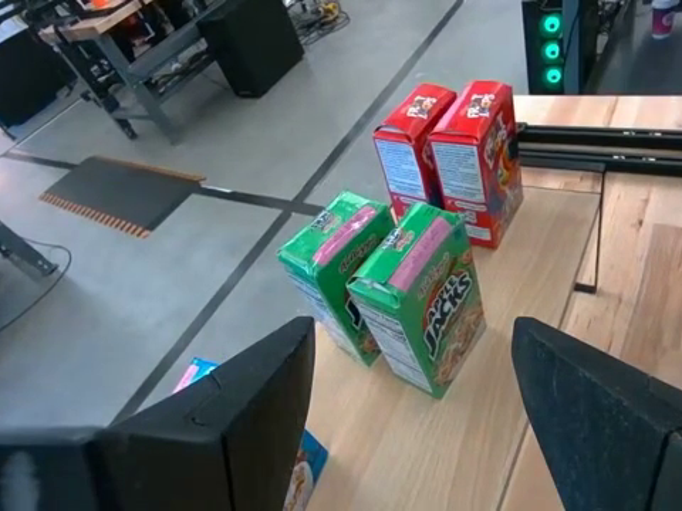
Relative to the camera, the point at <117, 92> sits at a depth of 375.1 cm.
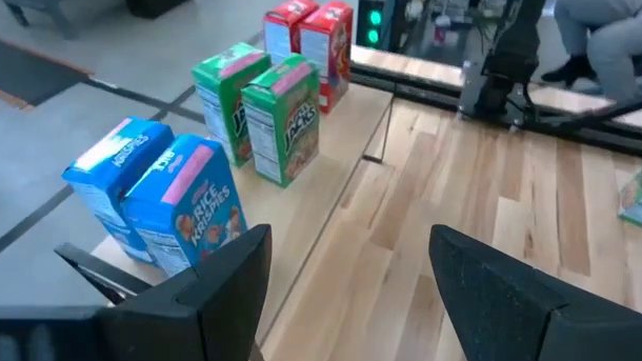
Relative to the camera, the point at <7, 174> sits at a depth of 178.9 cm.
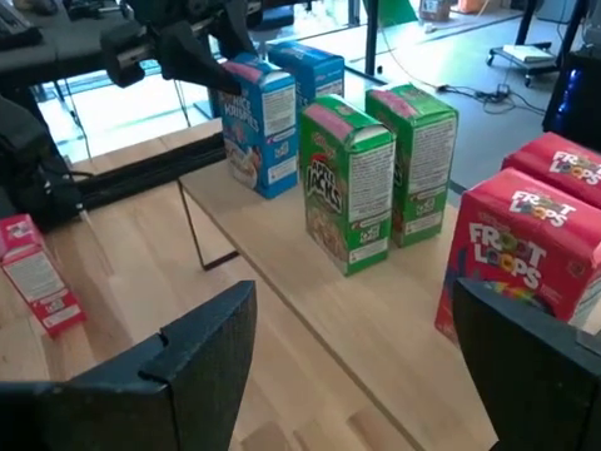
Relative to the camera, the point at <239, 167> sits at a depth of 44.1 cm.
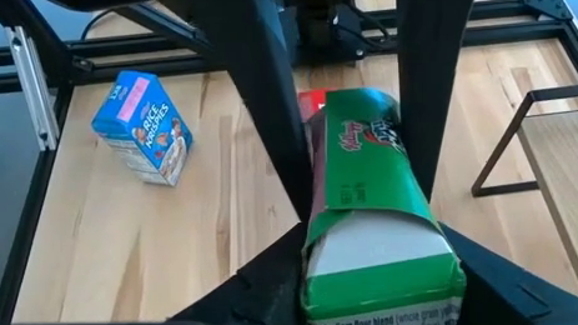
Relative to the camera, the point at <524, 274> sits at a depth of 6.8 cm.
